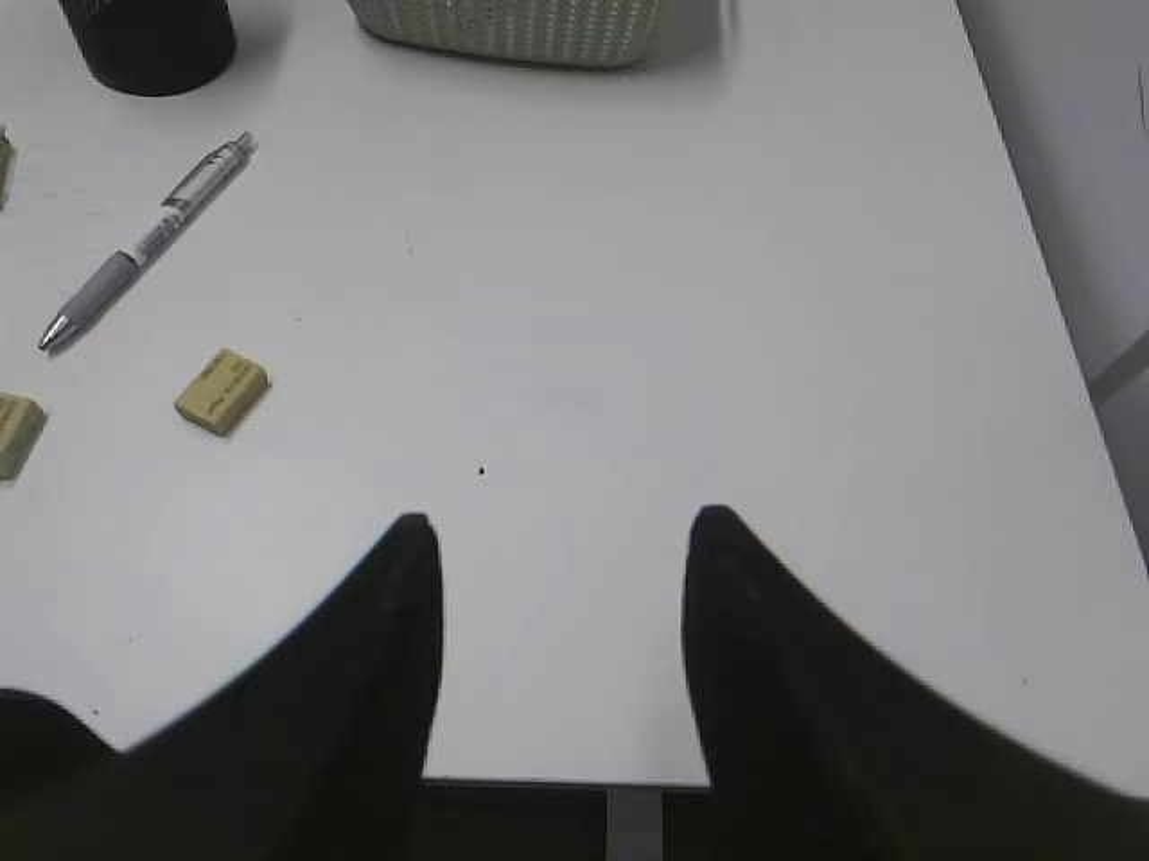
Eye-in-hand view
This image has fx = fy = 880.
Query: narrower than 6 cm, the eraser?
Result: Yes
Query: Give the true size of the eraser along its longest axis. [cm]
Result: 3
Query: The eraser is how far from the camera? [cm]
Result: 35
